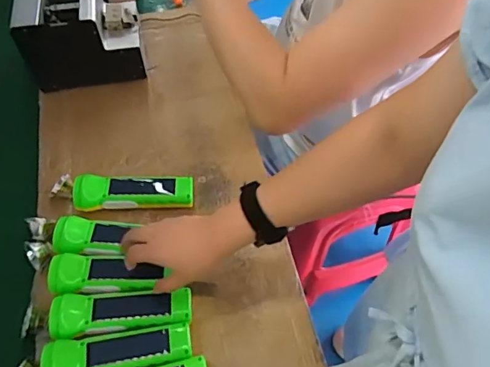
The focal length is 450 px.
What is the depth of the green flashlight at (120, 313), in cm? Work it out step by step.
Edges: (48, 317), (191, 309)
True size ≈ 17.8 cm
Size in pixels = √((191 − 48)² + (317 − 309)²) = 143 px
Distance from the camera = focal length × true size / size in pixels = 450 × 17.8 / 143 = 56.0 cm
